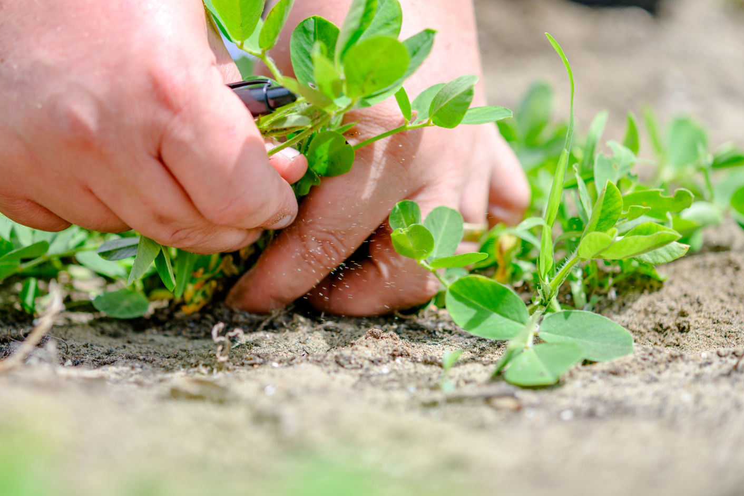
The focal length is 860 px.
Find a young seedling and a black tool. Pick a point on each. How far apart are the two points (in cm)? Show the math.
Young seedling: pixel (542, 319), depth ≈ 31.1 cm
Black tool: pixel (245, 90), depth ≈ 31.3 cm
Offset in the image plane ≈ 13.5 cm
Depth offset = 31.3 − 31.1 = 0.2 cm
Straight-line distance = √(offset in the image plane² + depth offset²) = √(13.5² + 0.2²) = 13.5 cm
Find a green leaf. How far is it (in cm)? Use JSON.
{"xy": [565, 151], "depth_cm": 31.7}
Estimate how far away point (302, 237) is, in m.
0.348
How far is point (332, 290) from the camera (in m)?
0.370
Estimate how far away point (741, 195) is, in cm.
39.9
